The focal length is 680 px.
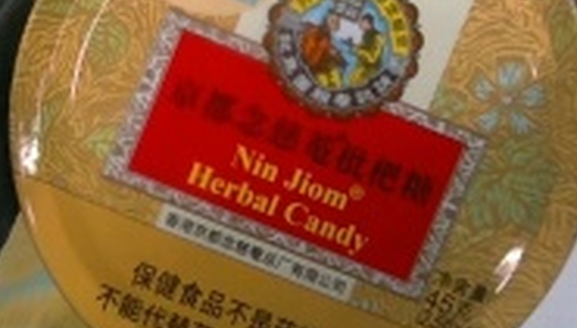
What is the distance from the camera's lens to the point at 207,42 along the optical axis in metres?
0.072

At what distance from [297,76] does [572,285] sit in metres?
0.201

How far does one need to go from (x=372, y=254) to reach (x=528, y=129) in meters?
0.022

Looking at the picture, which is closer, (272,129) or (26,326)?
(272,129)

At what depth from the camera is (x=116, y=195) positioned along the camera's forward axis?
0.244 ft

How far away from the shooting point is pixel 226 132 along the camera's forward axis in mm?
74

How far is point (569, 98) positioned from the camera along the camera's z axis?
0.250 feet

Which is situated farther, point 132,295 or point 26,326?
point 26,326

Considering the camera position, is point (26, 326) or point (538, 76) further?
point (26, 326)

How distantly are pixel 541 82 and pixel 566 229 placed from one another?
17 mm

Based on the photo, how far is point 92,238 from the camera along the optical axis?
7.5cm

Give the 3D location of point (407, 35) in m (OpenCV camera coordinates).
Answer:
(0.013, -0.014, 0.074)

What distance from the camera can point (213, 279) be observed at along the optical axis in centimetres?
7.7

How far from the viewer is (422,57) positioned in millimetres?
74

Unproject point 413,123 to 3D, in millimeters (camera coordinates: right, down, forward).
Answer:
(13, -5, 75)

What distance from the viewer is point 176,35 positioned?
7.2cm

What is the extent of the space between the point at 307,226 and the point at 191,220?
0.013 m

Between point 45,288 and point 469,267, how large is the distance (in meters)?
0.156

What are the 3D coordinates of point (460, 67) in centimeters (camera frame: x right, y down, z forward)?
(1.9, -1.1, 7.4)

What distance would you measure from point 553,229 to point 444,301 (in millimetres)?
15

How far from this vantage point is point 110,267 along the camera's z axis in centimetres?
7.6
